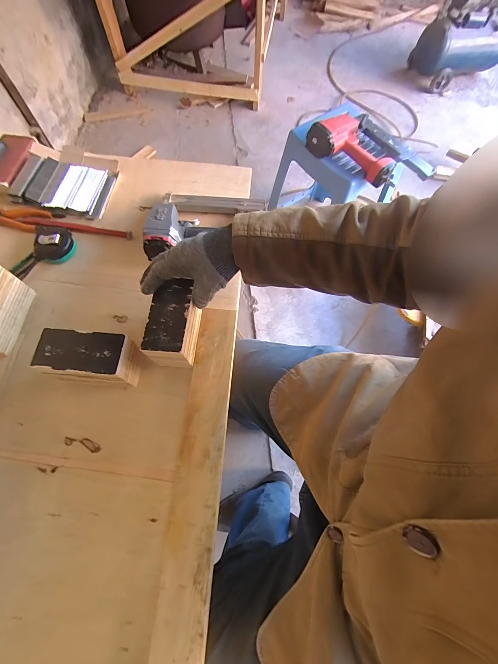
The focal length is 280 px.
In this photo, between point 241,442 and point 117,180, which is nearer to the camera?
point 117,180

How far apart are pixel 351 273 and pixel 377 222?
62 mm

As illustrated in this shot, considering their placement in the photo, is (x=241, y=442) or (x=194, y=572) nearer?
(x=194, y=572)

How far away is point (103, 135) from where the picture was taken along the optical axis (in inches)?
56.76

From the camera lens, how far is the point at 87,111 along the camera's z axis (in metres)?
1.448

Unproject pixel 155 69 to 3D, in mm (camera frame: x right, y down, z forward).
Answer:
(-515, -1442, 1561)

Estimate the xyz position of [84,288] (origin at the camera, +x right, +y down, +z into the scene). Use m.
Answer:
(-0.301, -0.079, 0.519)

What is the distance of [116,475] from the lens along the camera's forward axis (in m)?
0.407

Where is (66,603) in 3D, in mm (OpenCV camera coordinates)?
(-226, 336, 352)

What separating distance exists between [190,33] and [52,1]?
0.579 m

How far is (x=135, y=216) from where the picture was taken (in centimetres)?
58.4

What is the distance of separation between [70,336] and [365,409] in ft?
1.391

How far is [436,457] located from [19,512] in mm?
506

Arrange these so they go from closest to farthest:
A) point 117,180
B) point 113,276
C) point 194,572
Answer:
point 194,572, point 113,276, point 117,180

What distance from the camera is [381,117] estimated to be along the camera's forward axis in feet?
4.679

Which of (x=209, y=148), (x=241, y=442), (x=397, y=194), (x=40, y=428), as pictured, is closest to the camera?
(x=40, y=428)

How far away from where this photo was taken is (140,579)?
36.0 cm

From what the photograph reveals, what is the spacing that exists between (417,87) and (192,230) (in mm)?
1669

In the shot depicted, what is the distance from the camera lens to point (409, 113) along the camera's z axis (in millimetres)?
1416

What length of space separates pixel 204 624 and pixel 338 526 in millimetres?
197

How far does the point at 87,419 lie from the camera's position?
1.425 ft

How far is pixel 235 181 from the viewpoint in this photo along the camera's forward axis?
62.9 centimetres

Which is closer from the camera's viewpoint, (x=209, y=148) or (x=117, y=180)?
(x=117, y=180)
